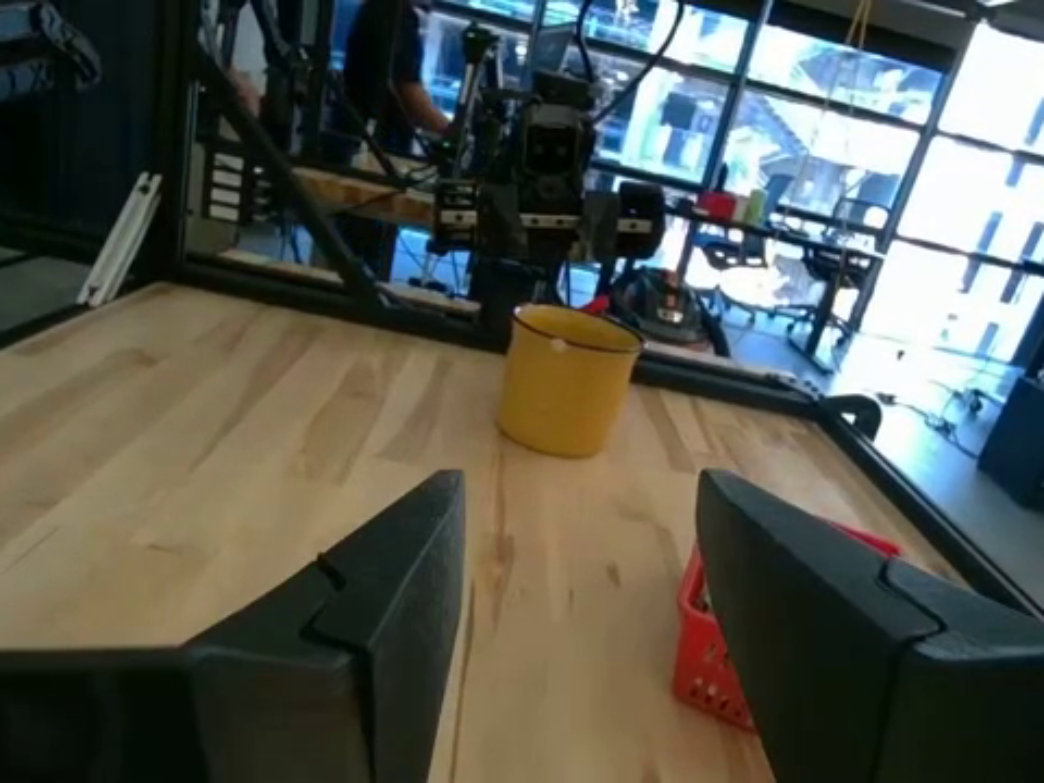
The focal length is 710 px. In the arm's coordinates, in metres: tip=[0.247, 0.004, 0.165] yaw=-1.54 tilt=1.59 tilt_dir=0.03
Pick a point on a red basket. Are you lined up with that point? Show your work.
Red basket: pixel (705, 686)
Going straight down, the gripper lands: below the image
Offset right in the image ≈ 0.103 m
Offset up in the image ≈ 0.163 m
Image right, in the arm's axes = (cos(yaw), sin(yaw)) = (cos(-1.54), sin(-1.54)) = (0.031, -1.000)
Image up, in the arm's axes = (-sin(yaw), cos(yaw)) = (1.000, 0.031)
Move = offset right · image right + offset up · image up = 0.103 · (0.031, -1.000) + 0.163 · (1.000, 0.031) = (0.166, -0.098) m
Target = tip + move = (0.247, 0.004) + (0.166, -0.098) = (0.413, -0.094) m
Length of the move = √(0.166² + (-0.098)²) = 0.193 m
Lined up (within 0.02 m)? 0.193 ≥ 0.02, so no
